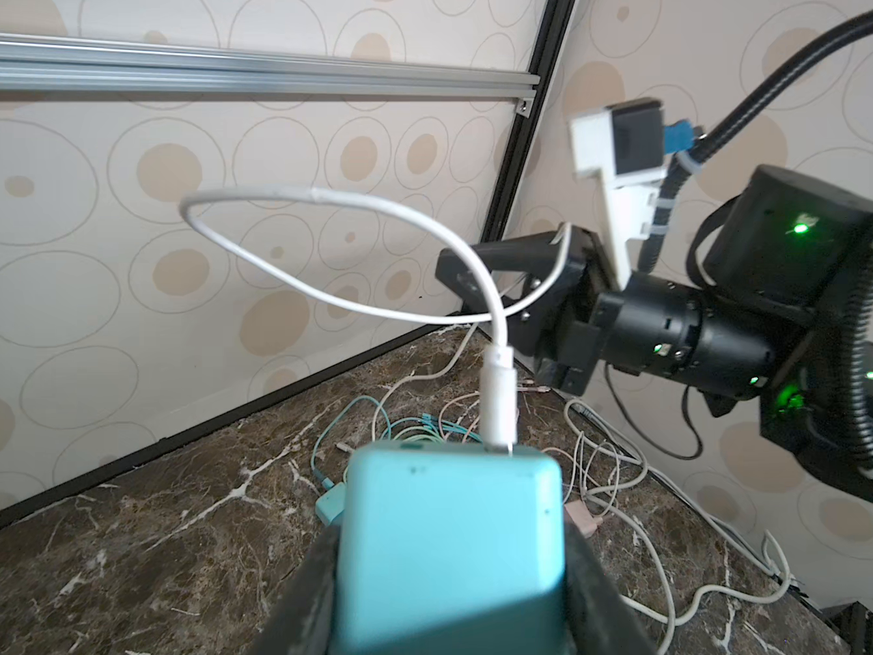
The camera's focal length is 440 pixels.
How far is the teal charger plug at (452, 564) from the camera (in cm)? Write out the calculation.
Actual size: about 3.9 cm
Endpoints: (338, 563), (563, 565)
Size in the image = sqrt((563 - 338)^2 + (565 - 563)^2) = 225 px
Depth = focal length * actual size / size in the image = 440 * 3.9 / 225 = 7.6 cm
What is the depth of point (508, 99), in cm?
72.0
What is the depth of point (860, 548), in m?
0.579
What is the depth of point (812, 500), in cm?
60.4
